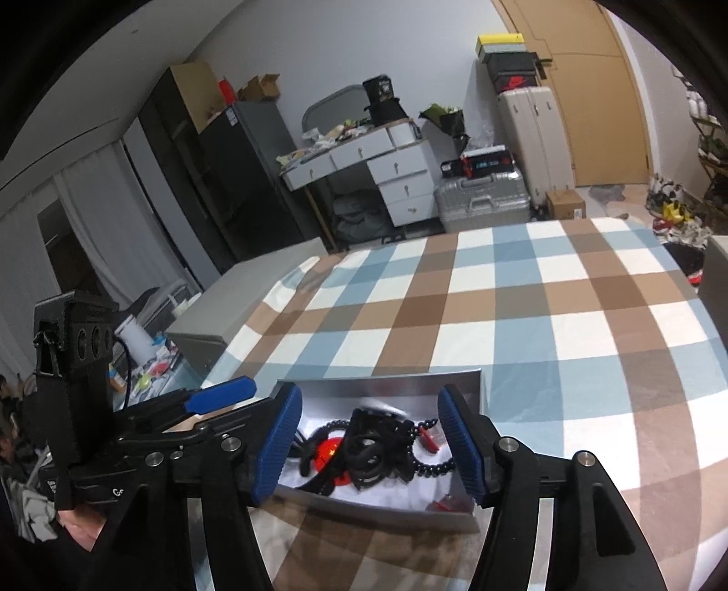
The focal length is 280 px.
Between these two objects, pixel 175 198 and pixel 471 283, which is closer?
pixel 471 283

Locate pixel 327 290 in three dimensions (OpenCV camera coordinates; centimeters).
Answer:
(-8.1, -4.5, 51.2)

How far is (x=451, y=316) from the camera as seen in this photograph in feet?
1.057

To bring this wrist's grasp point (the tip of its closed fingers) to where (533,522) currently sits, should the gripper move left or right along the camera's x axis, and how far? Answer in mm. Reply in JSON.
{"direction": "right", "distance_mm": 36}

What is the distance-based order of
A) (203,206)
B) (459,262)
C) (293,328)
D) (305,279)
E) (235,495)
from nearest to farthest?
(235,495)
(459,262)
(293,328)
(305,279)
(203,206)

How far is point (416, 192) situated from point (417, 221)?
0.190 metres

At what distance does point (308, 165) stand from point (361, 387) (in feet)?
5.835

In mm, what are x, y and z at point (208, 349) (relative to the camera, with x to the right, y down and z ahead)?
(-341, 72, 515)

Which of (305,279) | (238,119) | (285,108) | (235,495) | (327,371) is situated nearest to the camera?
(235,495)

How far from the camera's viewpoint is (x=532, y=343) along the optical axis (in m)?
0.239

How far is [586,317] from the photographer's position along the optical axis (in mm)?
227

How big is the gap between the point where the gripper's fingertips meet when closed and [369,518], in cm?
10.4

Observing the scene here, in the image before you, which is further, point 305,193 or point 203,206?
point 203,206

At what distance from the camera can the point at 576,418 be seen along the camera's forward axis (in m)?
0.162

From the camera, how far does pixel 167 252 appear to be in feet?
8.613

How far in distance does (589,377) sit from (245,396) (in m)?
0.282

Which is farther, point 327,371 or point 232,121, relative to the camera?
point 232,121

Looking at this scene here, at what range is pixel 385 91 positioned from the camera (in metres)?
1.208

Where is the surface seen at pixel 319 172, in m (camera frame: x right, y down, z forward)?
(-0.332, -0.918, 1.623)

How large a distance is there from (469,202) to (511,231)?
93.9 cm

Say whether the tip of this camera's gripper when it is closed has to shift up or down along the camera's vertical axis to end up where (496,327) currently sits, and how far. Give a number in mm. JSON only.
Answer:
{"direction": "up", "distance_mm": 24}

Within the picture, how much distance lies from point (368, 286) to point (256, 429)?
0.394 meters

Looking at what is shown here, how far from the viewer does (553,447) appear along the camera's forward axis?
0.512 feet

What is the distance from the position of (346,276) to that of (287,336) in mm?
165

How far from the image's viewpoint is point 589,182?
1.389 metres

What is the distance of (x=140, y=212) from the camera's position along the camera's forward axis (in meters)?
2.280

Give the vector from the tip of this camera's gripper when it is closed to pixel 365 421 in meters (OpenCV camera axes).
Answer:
(-0.005, 0.044, 0.074)
